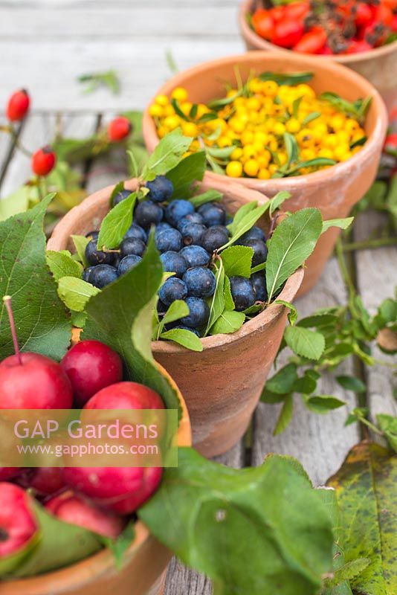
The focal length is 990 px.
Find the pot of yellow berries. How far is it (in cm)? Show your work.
Pixel: (279, 132)
Endpoints: (163, 85), (375, 169)
Span in the image = √((375 - 163)² + (169 - 85)²) = 228 px
Actual span ≈ 11.4 cm
Depth = focal length · actual span / span in the image = 990 · 11.4 / 228 = 49.5 cm
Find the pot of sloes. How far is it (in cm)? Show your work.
Pixel: (198, 280)
Endpoints: (142, 173), (258, 399)
Span in the image = √((258 - 142)² + (399 - 173)²) = 254 px
Actual span ≈ 10.0 cm
Depth = focal length · actual span / span in the image = 990 · 10.0 / 254 = 39.0 cm
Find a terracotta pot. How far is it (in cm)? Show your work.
Pixel: (222, 356)
Endpoints: (111, 187), (249, 419)
Span in the image = √((249 - 111)² + (419 - 187)²) = 270 px
Actual span ≈ 10.7 cm
Depth = focal length · actual span / span in the image = 990 · 10.7 / 270 = 39.2 cm
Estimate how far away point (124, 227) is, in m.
0.40
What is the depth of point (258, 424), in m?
0.47
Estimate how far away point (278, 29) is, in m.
0.57
